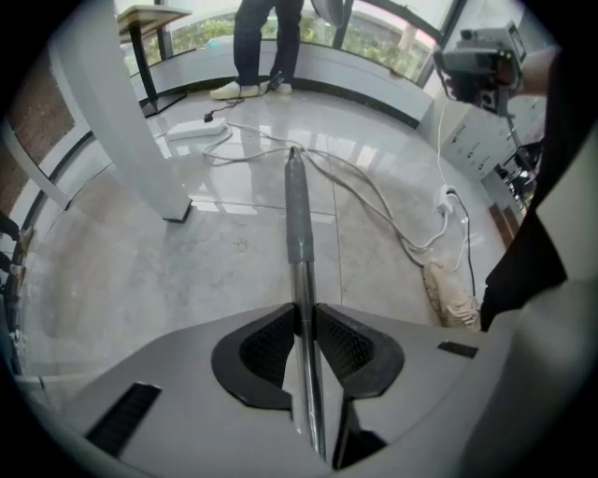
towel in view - no
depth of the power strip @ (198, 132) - 33 cm
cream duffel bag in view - no
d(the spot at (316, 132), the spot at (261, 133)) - 19 cm
